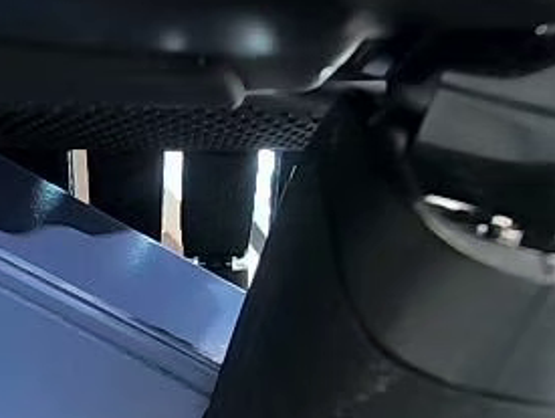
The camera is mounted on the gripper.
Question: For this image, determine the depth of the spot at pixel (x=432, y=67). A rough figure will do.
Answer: 6 centimeters

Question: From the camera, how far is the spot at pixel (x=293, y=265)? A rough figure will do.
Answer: 7 centimeters

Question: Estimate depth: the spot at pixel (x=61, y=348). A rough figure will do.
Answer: 9 centimeters

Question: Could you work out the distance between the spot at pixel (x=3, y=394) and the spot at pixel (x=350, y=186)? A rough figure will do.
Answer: 6 centimeters

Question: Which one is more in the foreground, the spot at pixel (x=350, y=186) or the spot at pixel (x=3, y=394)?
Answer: the spot at pixel (x=350, y=186)

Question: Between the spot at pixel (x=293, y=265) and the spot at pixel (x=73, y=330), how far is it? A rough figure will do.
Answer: 4 centimeters

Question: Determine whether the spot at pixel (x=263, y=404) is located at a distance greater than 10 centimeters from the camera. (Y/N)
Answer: N

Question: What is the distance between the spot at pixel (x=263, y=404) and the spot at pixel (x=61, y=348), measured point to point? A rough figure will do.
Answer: 3 centimeters

